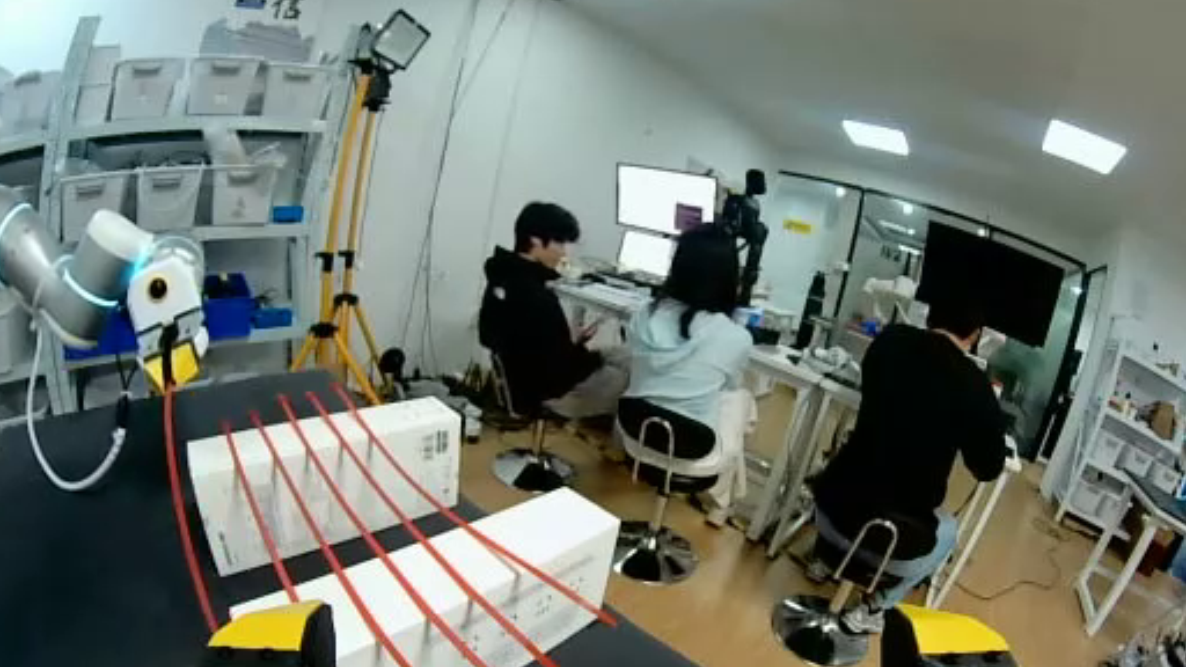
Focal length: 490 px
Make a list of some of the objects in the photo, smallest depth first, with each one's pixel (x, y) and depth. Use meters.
white box: [422, 434]; 0.455 m
white box: [293, 91]; 1.268 m
white box: [242, 193]; 1.289 m
black screen: [1018, 290]; 1.351 m
computer monitor: [649, 200]; 2.456 m
computer monitor: [652, 253]; 2.576 m

